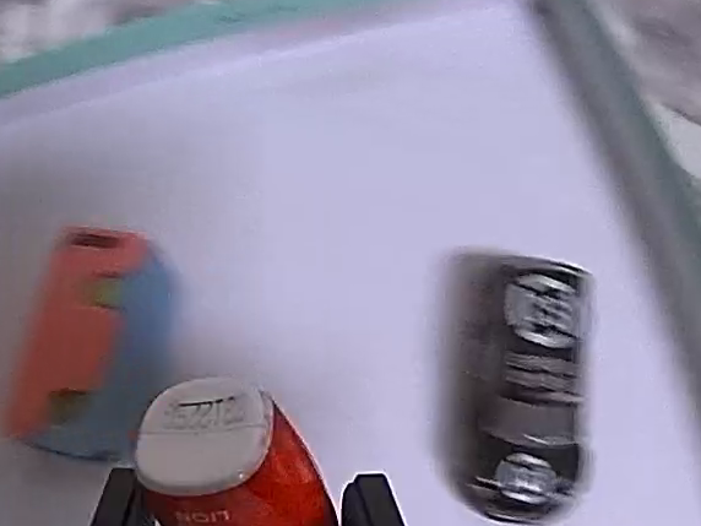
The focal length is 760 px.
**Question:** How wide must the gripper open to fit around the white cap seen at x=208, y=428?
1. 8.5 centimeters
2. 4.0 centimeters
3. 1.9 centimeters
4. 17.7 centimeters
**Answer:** 3

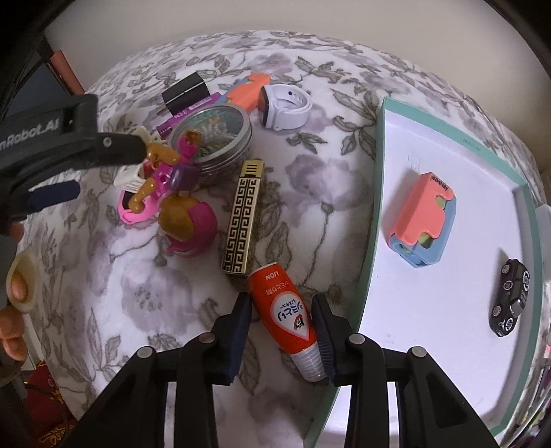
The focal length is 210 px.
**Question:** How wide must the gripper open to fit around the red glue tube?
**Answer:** 2.3 centimeters.

